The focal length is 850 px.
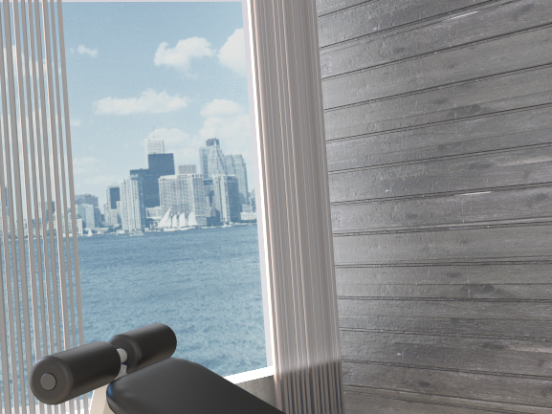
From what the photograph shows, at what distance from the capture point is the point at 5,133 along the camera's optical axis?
3013 mm

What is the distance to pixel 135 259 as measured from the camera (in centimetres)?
3207

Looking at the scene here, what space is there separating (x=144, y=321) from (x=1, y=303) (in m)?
29.6

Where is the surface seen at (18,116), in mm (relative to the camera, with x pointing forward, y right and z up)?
(31370, -9368, 3313)

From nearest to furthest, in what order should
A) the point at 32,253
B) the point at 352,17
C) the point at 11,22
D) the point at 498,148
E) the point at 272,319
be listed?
the point at 498,148 < the point at 32,253 < the point at 352,17 < the point at 272,319 < the point at 11,22

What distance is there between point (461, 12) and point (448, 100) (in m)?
0.31

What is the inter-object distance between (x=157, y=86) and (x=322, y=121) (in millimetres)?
29074

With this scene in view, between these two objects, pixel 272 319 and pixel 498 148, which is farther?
pixel 272 319

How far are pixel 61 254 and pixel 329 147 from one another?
1115mm

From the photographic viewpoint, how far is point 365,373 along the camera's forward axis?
331cm

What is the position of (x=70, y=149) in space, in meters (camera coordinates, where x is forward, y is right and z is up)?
(3.17, -0.76, 0.21)

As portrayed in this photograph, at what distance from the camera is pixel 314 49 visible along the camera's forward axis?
13.4 ft

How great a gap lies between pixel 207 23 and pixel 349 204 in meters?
30.6

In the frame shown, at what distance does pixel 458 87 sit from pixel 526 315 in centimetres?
82

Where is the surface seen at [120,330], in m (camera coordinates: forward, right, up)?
(31.84, -5.79, -4.59)

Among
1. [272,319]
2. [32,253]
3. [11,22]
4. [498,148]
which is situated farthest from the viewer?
[11,22]

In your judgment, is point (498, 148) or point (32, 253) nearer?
point (498, 148)

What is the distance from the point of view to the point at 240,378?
3.85 meters

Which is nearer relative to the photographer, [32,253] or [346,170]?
[32,253]

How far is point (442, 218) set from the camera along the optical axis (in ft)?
9.88

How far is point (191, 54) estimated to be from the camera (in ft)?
108

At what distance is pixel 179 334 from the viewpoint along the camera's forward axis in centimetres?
3228

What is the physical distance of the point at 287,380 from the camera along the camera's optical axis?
3.83 meters
